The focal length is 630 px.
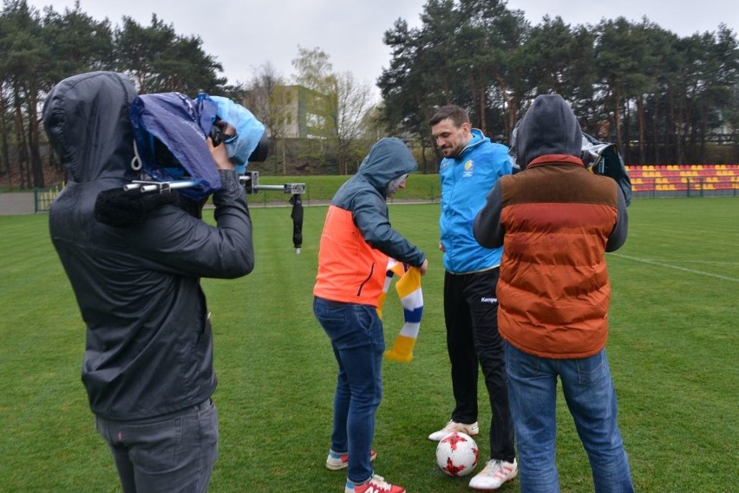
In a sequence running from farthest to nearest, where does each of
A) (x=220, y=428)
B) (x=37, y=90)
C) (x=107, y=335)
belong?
(x=37, y=90) > (x=220, y=428) > (x=107, y=335)

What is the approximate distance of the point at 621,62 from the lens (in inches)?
1745

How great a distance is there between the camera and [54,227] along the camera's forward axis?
6.40 feet

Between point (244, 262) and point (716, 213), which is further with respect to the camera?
point (716, 213)

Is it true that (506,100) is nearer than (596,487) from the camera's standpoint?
No

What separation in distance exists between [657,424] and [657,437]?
24cm

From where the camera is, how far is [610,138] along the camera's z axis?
2010 inches

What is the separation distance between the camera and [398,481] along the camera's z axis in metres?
3.87

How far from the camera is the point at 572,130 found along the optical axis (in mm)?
2709

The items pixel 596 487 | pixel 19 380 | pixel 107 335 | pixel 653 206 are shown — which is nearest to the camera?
pixel 107 335

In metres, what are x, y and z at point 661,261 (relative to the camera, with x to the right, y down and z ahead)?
(5.57, 0.28, 12.07)

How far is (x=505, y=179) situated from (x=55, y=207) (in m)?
1.73

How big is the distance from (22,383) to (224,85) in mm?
41638

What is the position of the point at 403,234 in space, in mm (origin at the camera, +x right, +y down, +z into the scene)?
(975, -346, 17984)

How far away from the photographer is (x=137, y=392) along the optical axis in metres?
1.95

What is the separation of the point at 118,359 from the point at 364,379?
1.74 m

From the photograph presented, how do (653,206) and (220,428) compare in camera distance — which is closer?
(220,428)

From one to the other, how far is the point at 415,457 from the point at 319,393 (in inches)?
54.8

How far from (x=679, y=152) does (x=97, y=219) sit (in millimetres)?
61248

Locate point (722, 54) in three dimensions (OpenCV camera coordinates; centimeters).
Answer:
(2905, -1582, 5194)

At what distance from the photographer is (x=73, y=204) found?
191 centimetres

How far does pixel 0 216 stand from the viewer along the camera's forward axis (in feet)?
103

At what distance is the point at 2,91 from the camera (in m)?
41.9
